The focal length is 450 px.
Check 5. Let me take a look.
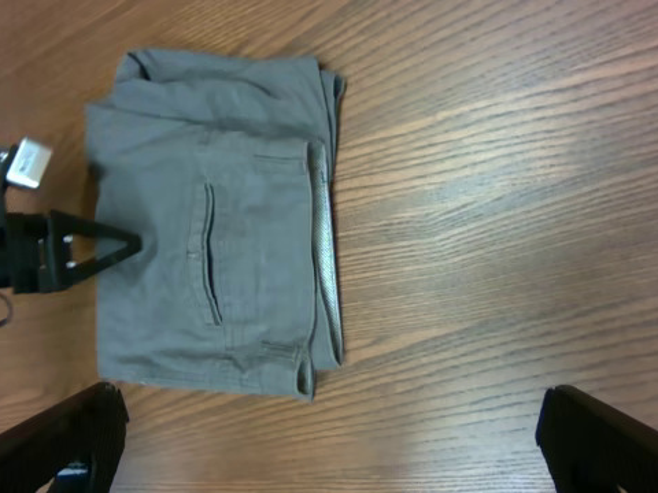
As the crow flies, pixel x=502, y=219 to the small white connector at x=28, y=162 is 38.5 centimetres.
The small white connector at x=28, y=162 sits 36.9 centimetres from the camera.
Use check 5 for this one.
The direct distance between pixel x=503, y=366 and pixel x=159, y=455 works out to 37.2 centimetres.
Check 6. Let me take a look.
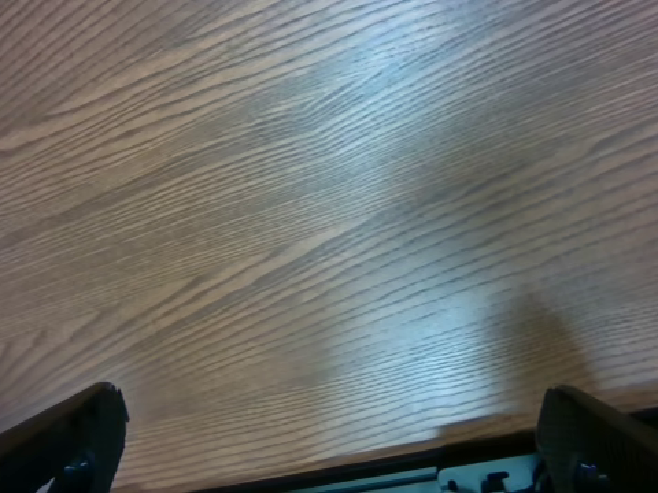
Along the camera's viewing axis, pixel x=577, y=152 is 28.2 centimetres out.
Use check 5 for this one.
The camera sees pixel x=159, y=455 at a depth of 48.1 centimetres.
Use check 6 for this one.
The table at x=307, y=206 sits 33.0 centimetres from the camera.
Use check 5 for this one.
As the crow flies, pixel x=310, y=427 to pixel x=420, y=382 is 11.5 centimetres.
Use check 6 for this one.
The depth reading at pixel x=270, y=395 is 38.9 centimetres.
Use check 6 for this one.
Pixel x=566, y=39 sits 26.5 centimetres from the camera.
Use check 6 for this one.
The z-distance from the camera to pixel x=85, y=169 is 35.8 centimetres.
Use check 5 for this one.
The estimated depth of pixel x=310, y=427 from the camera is 40.6 centimetres.
